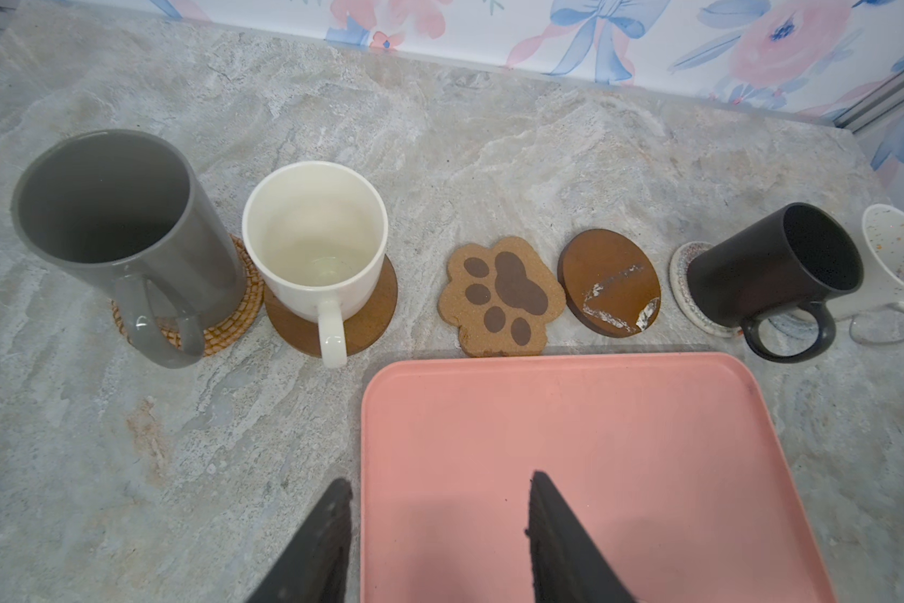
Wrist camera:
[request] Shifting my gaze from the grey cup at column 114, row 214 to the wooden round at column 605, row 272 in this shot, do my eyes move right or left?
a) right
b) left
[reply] a
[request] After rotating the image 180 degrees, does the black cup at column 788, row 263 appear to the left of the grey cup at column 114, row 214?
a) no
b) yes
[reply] b
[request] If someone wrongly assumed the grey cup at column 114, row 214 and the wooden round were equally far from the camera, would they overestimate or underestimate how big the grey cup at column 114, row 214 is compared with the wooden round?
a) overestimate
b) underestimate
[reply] a
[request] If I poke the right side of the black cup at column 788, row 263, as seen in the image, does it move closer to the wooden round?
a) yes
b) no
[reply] a
